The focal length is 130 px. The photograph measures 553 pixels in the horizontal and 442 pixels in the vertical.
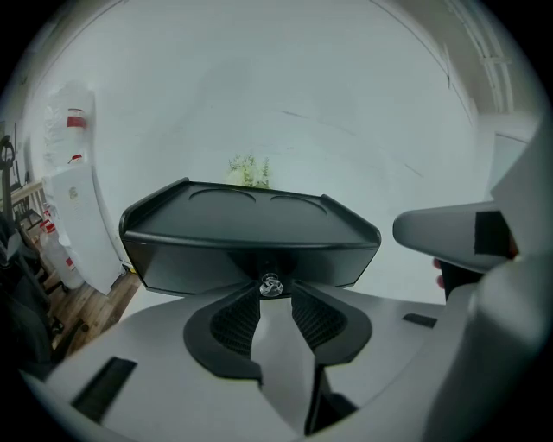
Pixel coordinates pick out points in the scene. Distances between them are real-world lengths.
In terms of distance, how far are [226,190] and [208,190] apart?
24mm

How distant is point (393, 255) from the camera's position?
2.243ft

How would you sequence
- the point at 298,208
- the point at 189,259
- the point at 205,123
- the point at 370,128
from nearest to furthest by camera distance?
the point at 189,259 → the point at 298,208 → the point at 205,123 → the point at 370,128

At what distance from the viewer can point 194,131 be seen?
0.386 metres

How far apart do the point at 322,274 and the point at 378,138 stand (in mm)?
673

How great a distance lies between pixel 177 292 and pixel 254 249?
107 mm

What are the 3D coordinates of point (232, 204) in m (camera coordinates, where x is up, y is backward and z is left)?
(0.018, -0.143, 0.050)

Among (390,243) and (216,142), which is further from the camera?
(390,243)

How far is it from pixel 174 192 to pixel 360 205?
70.8 centimetres

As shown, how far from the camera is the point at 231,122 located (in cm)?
39.0

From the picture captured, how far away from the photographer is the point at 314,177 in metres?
0.509

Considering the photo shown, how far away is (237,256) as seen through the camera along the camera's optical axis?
0.103 m

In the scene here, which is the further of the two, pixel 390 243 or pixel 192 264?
pixel 390 243

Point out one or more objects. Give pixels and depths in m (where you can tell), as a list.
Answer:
- small clear knob [270,284]
- black box [155,233]: 0.088 m
- drawer [207,263]: 0.102 m

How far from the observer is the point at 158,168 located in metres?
0.422

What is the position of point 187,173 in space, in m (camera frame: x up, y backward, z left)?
(0.189, -0.449, 0.357)

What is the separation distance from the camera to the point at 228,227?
11.2 cm

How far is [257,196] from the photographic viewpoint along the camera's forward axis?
17.2 cm
